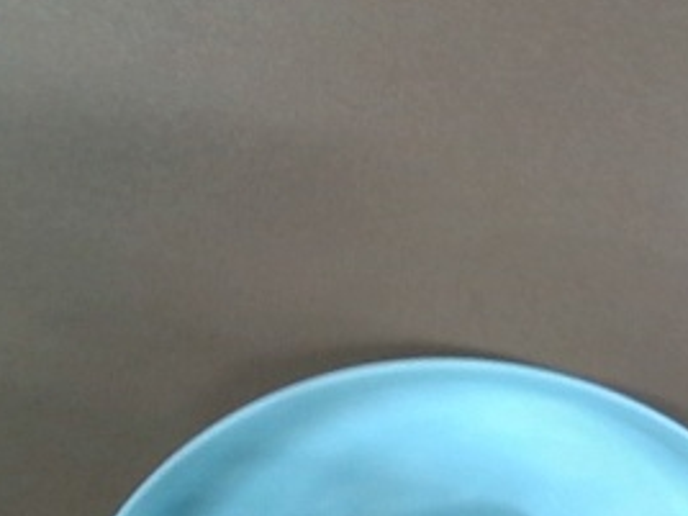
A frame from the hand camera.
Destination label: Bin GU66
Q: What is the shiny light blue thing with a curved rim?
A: It looks like a plate or shallow dish, only partly in view.
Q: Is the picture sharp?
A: No, soft and grainy
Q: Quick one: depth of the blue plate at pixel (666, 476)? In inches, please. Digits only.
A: 8.5
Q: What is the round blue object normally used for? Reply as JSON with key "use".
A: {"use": "holding or serving food"}
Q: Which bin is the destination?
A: Bin GU66
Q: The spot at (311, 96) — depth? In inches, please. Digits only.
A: 9.0
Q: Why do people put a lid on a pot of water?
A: A lid keeps the heat in, so the water boils faster.
